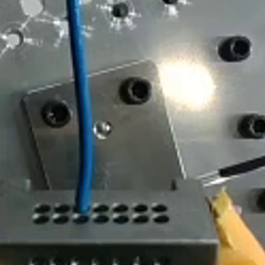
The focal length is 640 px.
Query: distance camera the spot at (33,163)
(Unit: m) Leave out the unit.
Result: 0.232
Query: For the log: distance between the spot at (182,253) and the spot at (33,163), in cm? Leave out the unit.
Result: 12.8
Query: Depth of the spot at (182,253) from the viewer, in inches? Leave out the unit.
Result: 4.4
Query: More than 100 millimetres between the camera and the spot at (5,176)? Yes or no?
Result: Yes
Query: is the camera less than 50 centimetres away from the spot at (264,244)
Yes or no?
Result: Yes
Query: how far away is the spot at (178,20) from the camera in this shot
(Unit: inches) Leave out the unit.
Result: 9.5
